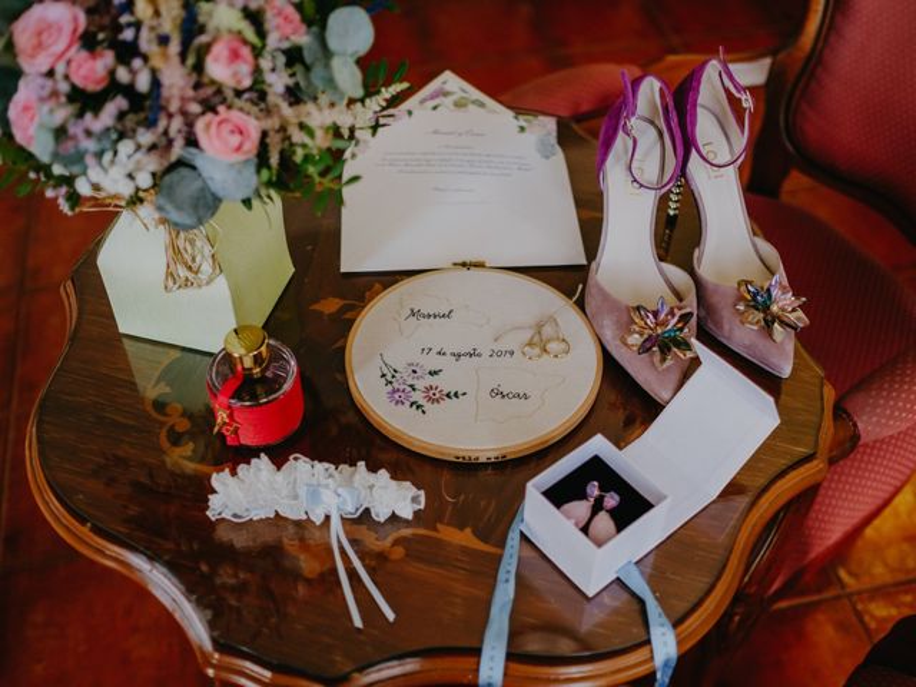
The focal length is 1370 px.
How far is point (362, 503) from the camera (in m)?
0.933
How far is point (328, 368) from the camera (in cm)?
102.7
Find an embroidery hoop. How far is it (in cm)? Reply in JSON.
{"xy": [471, 296], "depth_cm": 106.1}
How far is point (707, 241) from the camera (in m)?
1.114
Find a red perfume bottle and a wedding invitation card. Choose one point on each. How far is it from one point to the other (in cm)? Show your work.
Red perfume bottle: at (255, 388), depth ≈ 94.9 cm
Wedding invitation card: at (458, 188), depth ≈ 116.2 cm
Gap in the image plane ≈ 21.5 cm
Depth gap = 116.2 - 94.9 = 21.3 cm
Distance = sqrt(gap in the image plane^2 + depth gap^2) = sqrt(21.5^2 + 21.3^2) = 30.3 cm
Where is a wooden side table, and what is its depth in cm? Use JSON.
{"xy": [428, 561], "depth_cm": 91.4}
